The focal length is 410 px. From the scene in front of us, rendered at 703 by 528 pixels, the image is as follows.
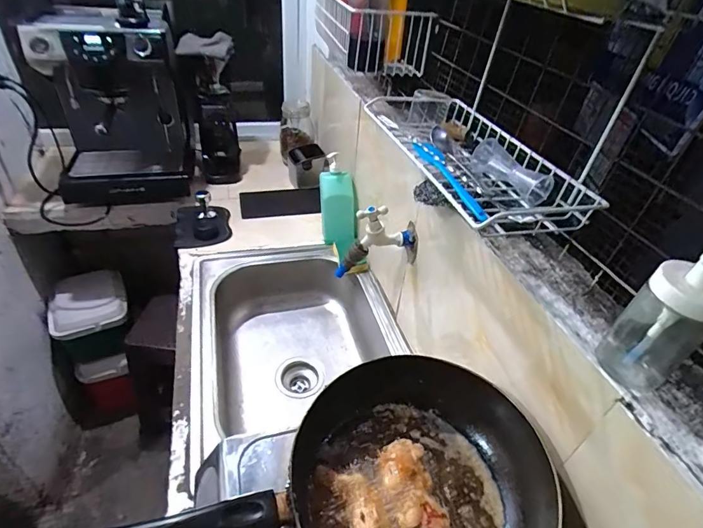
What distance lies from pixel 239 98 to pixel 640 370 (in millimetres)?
2202

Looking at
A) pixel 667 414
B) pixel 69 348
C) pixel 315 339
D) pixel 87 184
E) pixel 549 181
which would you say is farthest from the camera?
pixel 69 348

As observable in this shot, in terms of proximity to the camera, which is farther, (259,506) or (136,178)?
(136,178)

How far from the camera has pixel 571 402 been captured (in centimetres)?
44.2

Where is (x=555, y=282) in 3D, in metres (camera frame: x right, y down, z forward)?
(0.252, 0.023, 0.506)

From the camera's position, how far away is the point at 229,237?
3.678 ft

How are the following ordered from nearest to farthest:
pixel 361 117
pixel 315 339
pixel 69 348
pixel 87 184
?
1. pixel 361 117
2. pixel 315 339
3. pixel 87 184
4. pixel 69 348

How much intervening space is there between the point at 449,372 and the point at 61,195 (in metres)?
1.225

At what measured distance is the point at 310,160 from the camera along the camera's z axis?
132.8 centimetres

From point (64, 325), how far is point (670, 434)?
1483mm

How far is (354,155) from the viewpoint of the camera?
1.042 meters

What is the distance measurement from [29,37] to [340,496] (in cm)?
130.8

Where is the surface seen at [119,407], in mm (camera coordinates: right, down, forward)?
(-821, 507, 1450)

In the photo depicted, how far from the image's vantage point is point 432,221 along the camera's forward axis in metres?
0.687

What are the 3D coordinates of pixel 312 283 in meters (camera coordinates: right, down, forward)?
(-0.104, 0.053, 1.097)

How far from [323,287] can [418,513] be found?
705 millimetres

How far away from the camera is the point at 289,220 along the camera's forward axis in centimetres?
123.7

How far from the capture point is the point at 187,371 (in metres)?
0.773

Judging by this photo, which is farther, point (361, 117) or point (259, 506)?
point (361, 117)

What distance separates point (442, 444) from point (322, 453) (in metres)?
0.157

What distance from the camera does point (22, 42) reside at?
3.514 ft

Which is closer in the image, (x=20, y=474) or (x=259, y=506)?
(x=259, y=506)

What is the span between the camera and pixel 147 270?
169.5 centimetres
